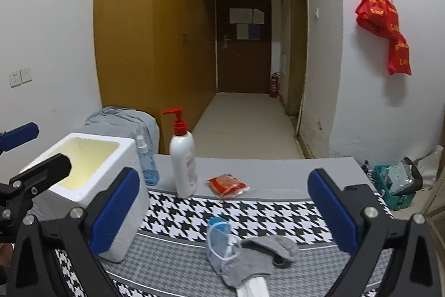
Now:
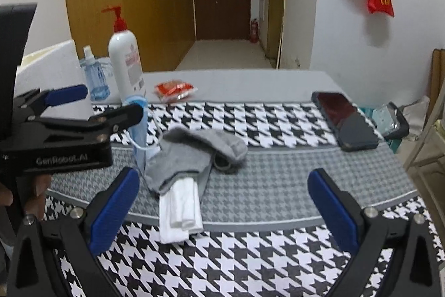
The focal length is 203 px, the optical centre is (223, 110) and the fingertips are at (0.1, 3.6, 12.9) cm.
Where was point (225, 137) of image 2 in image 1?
[283, 242]
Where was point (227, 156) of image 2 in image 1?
[285, 258]
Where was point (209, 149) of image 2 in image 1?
[271, 253]
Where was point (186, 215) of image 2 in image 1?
out of view
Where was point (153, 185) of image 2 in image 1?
[230, 282]
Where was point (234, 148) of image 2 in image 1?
[289, 251]
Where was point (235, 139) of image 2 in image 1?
[289, 242]
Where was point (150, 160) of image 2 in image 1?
[227, 265]
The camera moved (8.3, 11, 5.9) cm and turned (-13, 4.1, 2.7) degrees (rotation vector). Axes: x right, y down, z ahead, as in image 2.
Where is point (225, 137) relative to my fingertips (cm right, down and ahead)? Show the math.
In image 1: (283, 242)
Lens distortion: too large to triangulate
Estimated depth ≈ 26.1 cm
Right of the camera = (x - centre x) × depth / focal length = (225 - 223) × 26.1 / 203 = 0.3 cm
Down from the camera = (y - centre y) × depth / focal length = (137 - 110) × 26.1 / 203 = 3.5 cm
Offset = (right, down, depth) - fingertips = (0.3, 3.5, 26.1) - (0.1, 3.6, 12.9) = (0.2, -0.1, 13.2) cm
Between the fingers? no
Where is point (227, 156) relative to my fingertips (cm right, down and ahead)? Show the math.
In image 1: (285, 258)
Lens distortion: too large to triangulate
Estimated depth ≈ 23.7 cm
Right of the camera = (x - centre x) × depth / focal length = (227 - 223) × 23.7 / 203 = 0.5 cm
Down from the camera = (y - centre y) × depth / focal length = (156 - 110) × 23.7 / 203 = 5.4 cm
Offset = (right, down, depth) - fingertips = (0.5, 5.4, 23.7) - (0.1, 3.6, 12.9) = (0.4, 1.8, 10.8) cm
Between the fingers? no
